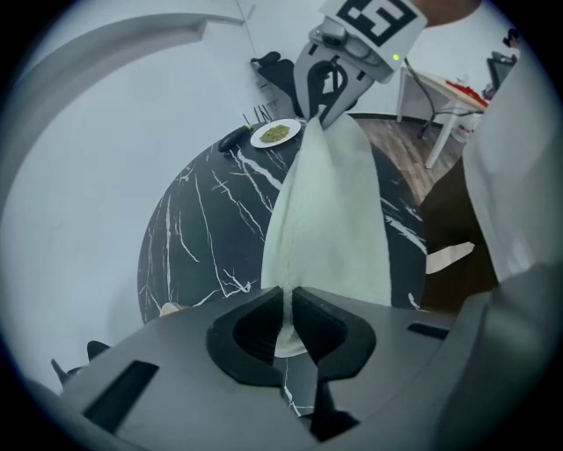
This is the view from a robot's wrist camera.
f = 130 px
Query: Calculate the distance from the surface at [277, 138] to the surface at [350, 275]. A rough figure will do.
Result: around 0.36 m
Query: The surface at [270, 156] — depth? A rough figure will do.
Result: around 0.31 m
Query: What's the z-distance of the surface at [233, 158] from the camera? A rough figure will do.
Result: around 0.36 m
